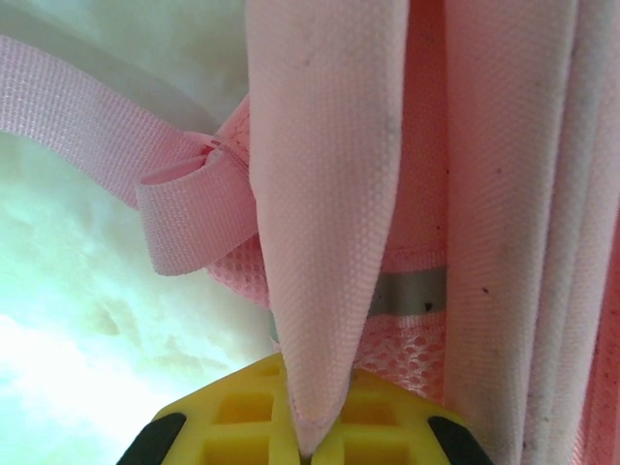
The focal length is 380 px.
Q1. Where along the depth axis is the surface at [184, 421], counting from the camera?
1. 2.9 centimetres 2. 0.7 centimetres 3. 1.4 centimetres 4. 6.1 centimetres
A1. 4. 6.1 centimetres

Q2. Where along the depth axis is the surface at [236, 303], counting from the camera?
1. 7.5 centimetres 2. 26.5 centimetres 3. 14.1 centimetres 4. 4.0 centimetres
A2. 3. 14.1 centimetres

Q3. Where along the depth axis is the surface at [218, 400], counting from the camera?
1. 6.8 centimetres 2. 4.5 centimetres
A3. 1. 6.8 centimetres

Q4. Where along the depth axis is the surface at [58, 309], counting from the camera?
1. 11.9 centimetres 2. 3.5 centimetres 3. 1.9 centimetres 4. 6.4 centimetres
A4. 1. 11.9 centimetres

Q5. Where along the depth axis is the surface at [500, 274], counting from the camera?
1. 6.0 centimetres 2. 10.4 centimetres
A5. 1. 6.0 centimetres

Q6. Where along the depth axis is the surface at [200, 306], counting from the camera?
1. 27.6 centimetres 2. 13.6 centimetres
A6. 2. 13.6 centimetres

